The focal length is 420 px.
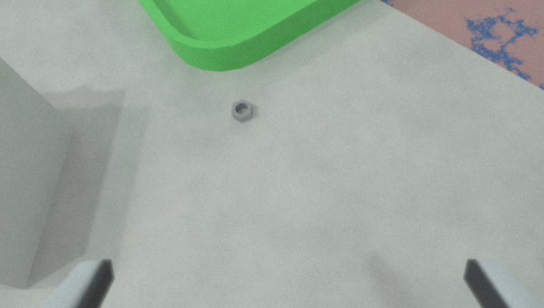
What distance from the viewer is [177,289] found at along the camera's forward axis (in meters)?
0.235

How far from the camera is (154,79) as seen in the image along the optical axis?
30.1 cm

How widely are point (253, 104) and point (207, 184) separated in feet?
0.207

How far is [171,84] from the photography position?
0.976ft

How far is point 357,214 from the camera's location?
0.241 metres

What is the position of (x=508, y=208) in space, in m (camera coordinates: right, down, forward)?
(0.129, 0.030, 0.233)

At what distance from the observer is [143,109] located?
29.0cm

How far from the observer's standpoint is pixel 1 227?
0.739 feet

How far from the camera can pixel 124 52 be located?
1.036 ft

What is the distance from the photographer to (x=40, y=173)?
0.256m

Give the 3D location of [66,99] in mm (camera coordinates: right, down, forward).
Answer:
(-150, -40, 303)
